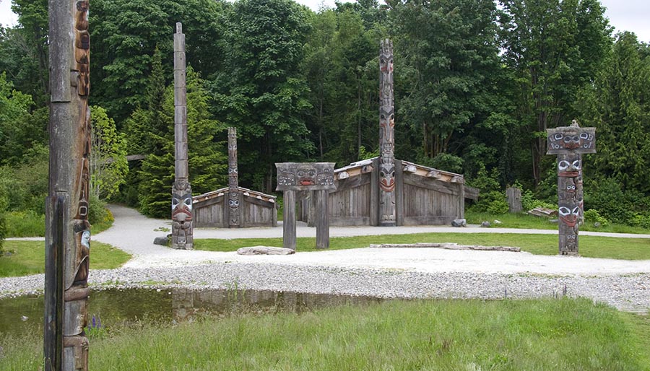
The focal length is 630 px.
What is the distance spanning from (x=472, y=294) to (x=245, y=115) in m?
25.2

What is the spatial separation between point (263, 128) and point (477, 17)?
1253 centimetres

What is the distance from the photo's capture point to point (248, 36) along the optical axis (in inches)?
1298

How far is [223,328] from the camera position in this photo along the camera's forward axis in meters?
6.75

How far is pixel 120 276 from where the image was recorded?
41.4ft

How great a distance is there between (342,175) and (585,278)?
1313 cm

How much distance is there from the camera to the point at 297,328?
6.79 meters

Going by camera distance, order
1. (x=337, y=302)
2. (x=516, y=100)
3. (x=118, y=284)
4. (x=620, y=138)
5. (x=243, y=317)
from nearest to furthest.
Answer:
(x=243, y=317) → (x=337, y=302) → (x=118, y=284) → (x=620, y=138) → (x=516, y=100)

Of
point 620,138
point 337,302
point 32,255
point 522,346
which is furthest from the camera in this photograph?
point 620,138

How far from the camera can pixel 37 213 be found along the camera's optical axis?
72.7ft

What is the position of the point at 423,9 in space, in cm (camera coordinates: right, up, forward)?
(452, 807, 2880)

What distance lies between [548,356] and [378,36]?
104ft

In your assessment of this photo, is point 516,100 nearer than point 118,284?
No

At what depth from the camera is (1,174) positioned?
21625mm

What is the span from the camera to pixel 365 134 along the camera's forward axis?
1436 inches

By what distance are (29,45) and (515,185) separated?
3140cm

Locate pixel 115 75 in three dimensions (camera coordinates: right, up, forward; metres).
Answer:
(-11.46, 6.04, 34.41)

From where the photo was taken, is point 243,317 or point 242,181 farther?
point 242,181

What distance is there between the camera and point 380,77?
83.3 ft

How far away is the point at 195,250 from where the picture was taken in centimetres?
1688

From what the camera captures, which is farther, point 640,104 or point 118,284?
point 640,104

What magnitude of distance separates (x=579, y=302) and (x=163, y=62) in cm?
3172

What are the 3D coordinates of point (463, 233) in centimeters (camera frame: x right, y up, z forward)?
(464, -161, 2105)
